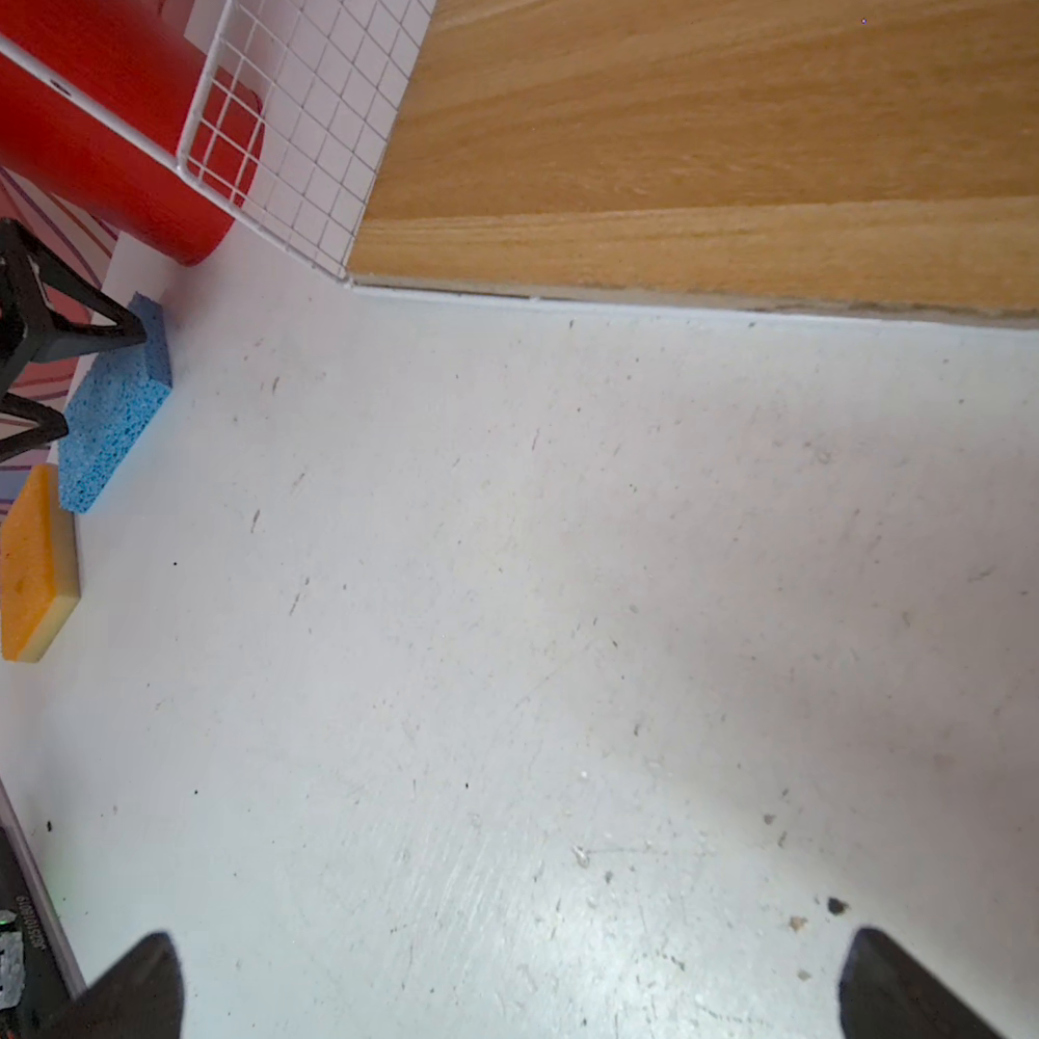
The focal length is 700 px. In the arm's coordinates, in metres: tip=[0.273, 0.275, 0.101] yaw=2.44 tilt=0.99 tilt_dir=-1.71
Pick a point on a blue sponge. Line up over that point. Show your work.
Blue sponge: pixel (128, 384)
Where the gripper would land: (738, 904)
Error right in the picture ≈ -0.334 m
Error up in the picture ≈ 0.252 m
Picture right, in the arm's axes = (cos(yaw), sin(yaw)) = (cos(2.44), sin(2.44)) = (-0.764, 0.645)
Picture up, in the arm's axes = (-sin(yaw), cos(yaw)) = (-0.645, -0.764)
Move = error right * picture right + error up * picture up = -0.334 * (-0.764, 0.645) + 0.252 * (-0.645, -0.764) = (0.093, -0.408) m
New position = tip + move = (0.273, 0.275) + (0.093, -0.408) = (0.366, -0.133) m
Distance to move = sqrt(0.093^2 + (-0.408)^2) = 0.418 m
Lined up already (within 0.02 m)? 0.418 >= 0.02, so no
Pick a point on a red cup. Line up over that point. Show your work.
Red cup: pixel (58, 8)
Where the gripper would land: (738, 904)
Error right in the picture ≈ -0.238 m
Error up in the picture ≈ 0.357 m
Picture right, in the arm's axes = (cos(yaw), sin(yaw)) = (cos(2.44), sin(2.44)) = (-0.764, 0.645)
Picture up, in the arm's axes = (-sin(yaw), cos(yaw)) = (-0.645, -0.764)
Move = error right * picture right + error up * picture up = -0.238 * (-0.764, 0.645) + 0.357 * (-0.645, -0.764) = (-0.048, -0.426) m
New position = tip + move = (0.273, 0.275) + (-0.048, -0.426) = (0.225, -0.151) m
Distance to move = sqrt((-0.048)^2 + (-0.426)^2) = 0.429 m
Lined up already (within 0.02 m)? 0.429 >= 0.02, so no
